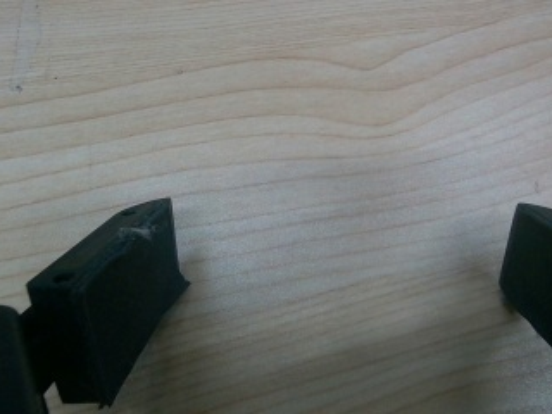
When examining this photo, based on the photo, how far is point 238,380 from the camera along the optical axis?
89 mm

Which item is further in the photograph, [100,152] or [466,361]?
[100,152]

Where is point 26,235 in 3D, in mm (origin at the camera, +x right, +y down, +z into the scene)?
(-69, 8, 110)

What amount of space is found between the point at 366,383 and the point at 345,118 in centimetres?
7.9

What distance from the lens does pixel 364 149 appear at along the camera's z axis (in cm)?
11.6

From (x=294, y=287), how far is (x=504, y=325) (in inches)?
2.14

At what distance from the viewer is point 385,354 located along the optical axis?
8.9cm

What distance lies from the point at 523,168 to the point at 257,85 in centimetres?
9.0

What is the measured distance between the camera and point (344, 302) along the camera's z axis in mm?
96

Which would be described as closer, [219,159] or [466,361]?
[466,361]

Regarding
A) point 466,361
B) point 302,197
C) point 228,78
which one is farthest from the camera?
point 228,78

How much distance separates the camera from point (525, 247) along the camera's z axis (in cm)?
7.5

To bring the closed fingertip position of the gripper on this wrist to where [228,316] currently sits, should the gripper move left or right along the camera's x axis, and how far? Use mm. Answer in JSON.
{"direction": "left", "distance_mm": 30}

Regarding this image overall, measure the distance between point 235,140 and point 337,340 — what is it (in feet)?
0.221

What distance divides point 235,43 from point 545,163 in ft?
0.372

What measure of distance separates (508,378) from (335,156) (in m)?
0.074

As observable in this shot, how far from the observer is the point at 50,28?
14.8 cm

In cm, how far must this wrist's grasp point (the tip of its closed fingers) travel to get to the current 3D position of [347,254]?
1.2

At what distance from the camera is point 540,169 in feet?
0.357

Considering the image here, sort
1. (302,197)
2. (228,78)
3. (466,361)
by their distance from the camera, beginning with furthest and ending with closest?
(228,78) > (302,197) > (466,361)

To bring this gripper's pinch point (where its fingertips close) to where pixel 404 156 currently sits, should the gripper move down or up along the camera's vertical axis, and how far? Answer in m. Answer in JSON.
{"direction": "up", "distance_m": 0.023}

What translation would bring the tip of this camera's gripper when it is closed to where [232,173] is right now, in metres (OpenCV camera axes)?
(-0.032, -0.018, 0.003)

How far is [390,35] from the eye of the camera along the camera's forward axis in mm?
138

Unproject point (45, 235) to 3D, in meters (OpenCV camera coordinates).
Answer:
(-0.064, 0.008, 0.110)

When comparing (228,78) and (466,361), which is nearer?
(466,361)

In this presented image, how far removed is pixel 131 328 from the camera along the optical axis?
0.073 meters

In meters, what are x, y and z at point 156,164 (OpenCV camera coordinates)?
(-0.036, -0.013, 0.118)
